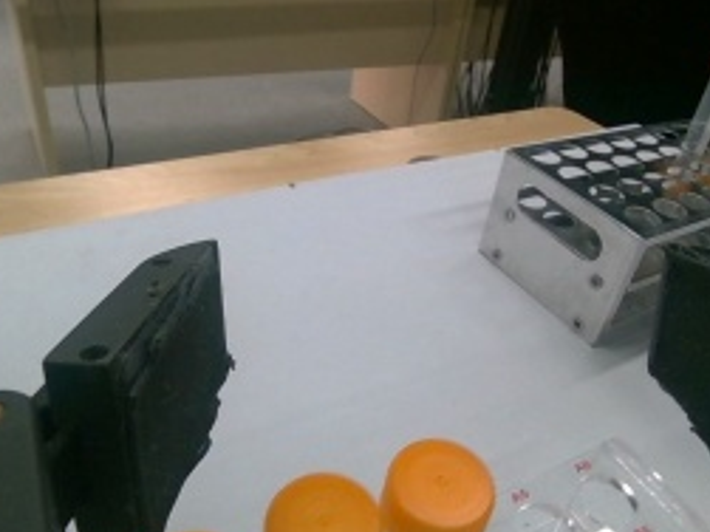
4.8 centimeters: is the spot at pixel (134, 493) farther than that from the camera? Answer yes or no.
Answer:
Yes.
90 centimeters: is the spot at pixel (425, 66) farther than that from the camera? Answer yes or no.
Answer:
Yes.
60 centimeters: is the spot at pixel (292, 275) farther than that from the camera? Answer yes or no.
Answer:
No.
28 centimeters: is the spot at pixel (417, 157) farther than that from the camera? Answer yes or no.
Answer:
Yes.
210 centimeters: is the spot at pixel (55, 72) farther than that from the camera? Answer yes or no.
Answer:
No.
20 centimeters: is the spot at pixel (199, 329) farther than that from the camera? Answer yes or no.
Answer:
No.
